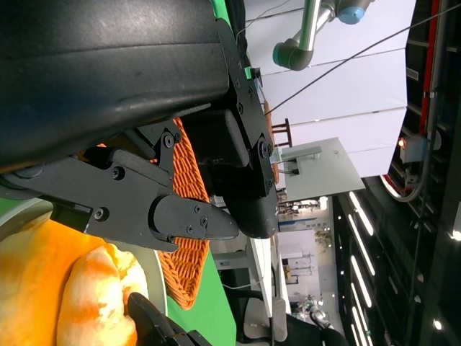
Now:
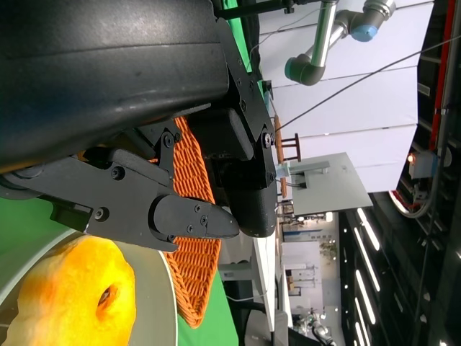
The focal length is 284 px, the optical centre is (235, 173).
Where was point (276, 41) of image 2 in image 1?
[263, 27]
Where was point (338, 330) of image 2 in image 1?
[336, 315]
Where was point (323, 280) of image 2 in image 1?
[319, 267]
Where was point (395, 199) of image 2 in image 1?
[387, 183]
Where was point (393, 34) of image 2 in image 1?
[380, 16]
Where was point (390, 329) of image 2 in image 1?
[385, 311]
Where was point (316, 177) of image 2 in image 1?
[308, 163]
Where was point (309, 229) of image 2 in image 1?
[304, 218]
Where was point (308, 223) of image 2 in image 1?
[303, 212]
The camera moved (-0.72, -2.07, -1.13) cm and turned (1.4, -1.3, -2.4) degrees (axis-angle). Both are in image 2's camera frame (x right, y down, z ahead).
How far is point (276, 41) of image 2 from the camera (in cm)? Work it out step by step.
In image 1: (263, 27)
Lens distortion: small
Corrected for the turn = (263, 27) rotated by (-1.4, 1.3, 2.4) degrees = (275, 37)
Disparity in y = 37 - 41 = -4 px, too small to triangulate
Estimated depth ~ 168.4 cm
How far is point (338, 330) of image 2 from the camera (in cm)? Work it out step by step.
In image 1: (336, 315)
Lens distortion: small
Corrected for the turn = (336, 315) rotated by (-1.4, 1.3, 2.4) degrees = (338, 329)
Disparity in y = 329 - 330 = -1 px, too small to triangulate
Estimated depth ~ 554.2 cm
